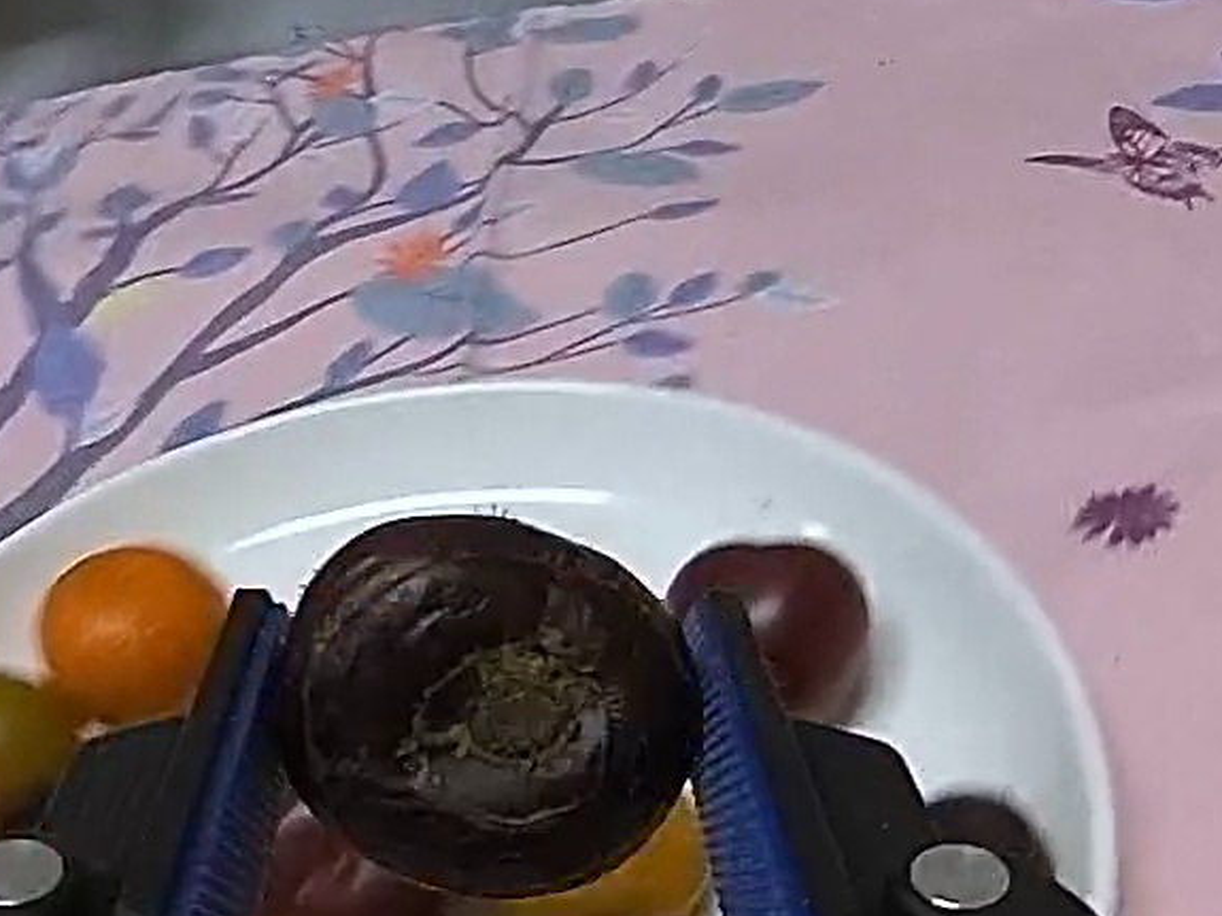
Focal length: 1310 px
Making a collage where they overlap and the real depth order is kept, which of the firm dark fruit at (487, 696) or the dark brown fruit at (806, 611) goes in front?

The firm dark fruit.

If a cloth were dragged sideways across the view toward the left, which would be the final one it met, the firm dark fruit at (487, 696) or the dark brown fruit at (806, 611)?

The firm dark fruit.

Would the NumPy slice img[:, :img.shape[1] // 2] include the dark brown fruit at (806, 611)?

No.

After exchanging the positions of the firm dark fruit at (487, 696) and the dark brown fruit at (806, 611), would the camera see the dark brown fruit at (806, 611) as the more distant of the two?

No.

